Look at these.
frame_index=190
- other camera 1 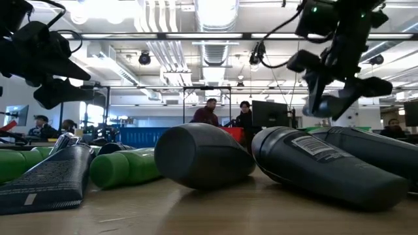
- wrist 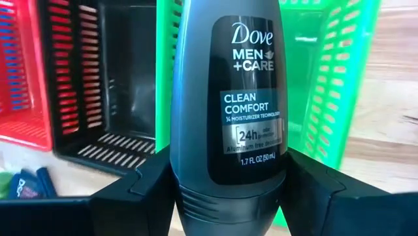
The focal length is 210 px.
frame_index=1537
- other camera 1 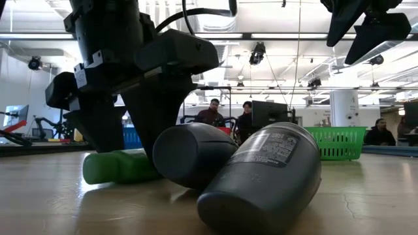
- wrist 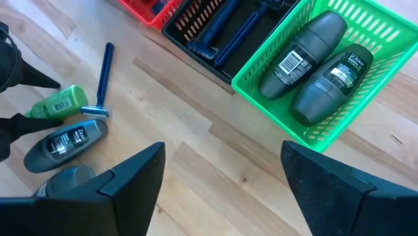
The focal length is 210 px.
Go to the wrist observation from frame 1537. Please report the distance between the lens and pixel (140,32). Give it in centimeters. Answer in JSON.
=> {"answer_cm": 32.3}
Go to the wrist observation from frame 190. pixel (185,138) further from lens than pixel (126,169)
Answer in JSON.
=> {"answer": false}
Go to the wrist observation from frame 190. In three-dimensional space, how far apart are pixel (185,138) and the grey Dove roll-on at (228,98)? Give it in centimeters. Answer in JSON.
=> {"answer_cm": 1.9}
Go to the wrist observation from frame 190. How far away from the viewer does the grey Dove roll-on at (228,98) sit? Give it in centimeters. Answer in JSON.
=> {"answer_cm": 6.8}
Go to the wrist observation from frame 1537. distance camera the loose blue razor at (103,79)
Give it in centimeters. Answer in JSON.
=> {"answer_cm": 32.0}
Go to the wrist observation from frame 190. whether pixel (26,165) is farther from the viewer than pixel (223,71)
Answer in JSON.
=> {"answer": true}
